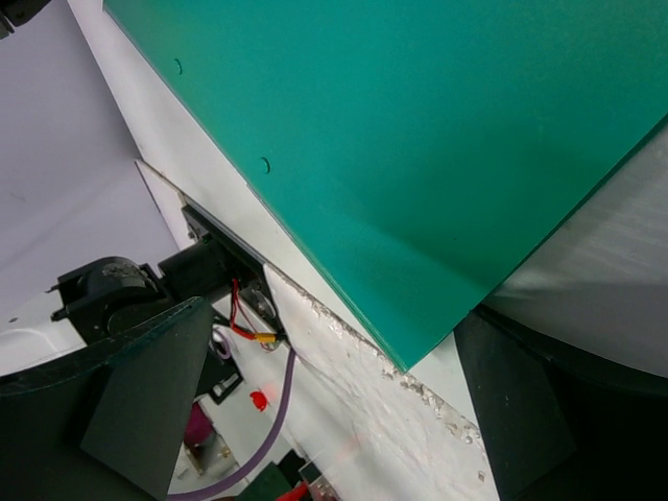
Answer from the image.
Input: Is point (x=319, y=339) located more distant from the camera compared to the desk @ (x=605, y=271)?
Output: yes
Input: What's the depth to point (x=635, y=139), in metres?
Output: 0.078 metres
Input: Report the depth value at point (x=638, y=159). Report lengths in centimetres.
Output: 8.1 centimetres
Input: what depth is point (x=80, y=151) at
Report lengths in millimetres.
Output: 559 millimetres
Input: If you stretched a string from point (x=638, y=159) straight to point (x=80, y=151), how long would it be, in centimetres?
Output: 63.7 centimetres
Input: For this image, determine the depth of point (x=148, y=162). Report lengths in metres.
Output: 0.556 metres
